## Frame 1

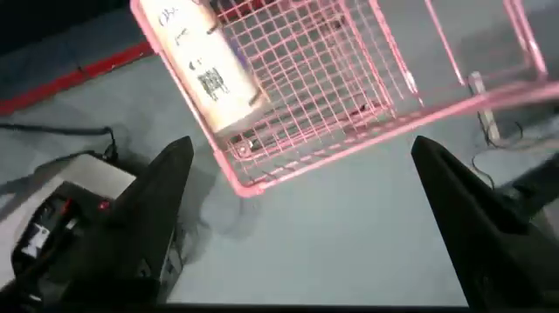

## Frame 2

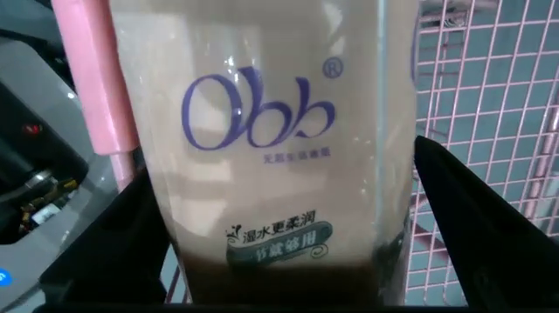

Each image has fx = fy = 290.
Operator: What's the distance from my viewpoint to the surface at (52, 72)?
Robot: Roughly 48.6 cm
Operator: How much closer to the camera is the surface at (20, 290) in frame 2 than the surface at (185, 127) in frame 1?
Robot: 40.5 cm
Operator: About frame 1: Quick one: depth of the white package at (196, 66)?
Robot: Roughly 36.8 cm
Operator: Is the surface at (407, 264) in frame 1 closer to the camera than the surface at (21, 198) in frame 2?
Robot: No
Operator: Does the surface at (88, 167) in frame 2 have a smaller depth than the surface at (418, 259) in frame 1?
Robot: Yes
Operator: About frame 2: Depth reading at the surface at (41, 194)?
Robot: Roughly 65.9 cm
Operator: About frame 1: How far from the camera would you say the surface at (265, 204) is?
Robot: Roughly 109.8 cm
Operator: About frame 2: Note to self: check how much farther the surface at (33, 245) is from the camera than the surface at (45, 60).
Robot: Roughly 12.6 cm
